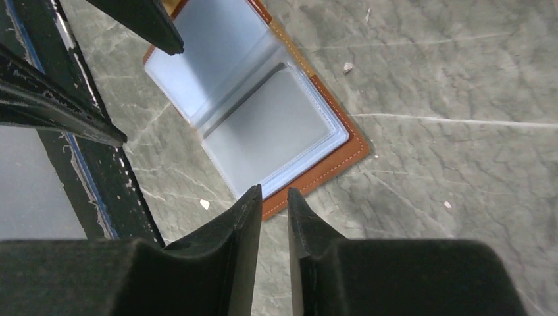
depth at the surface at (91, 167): 30 cm
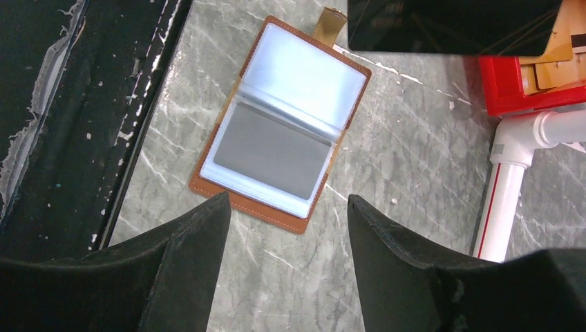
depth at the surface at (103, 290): 5 cm
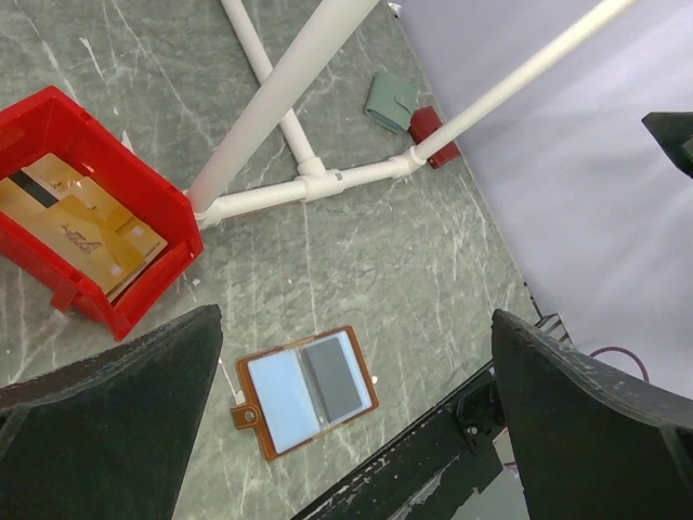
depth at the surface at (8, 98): 45 cm
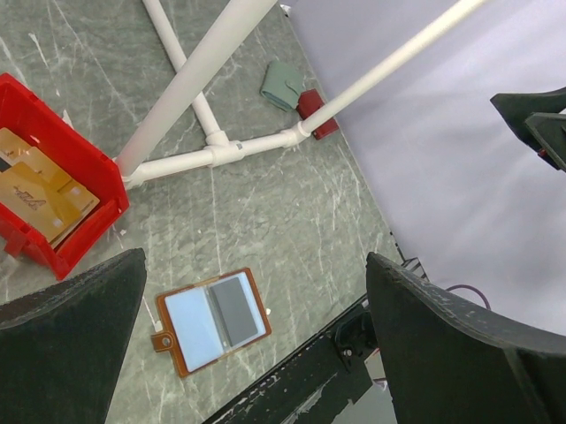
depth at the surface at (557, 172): 71 cm
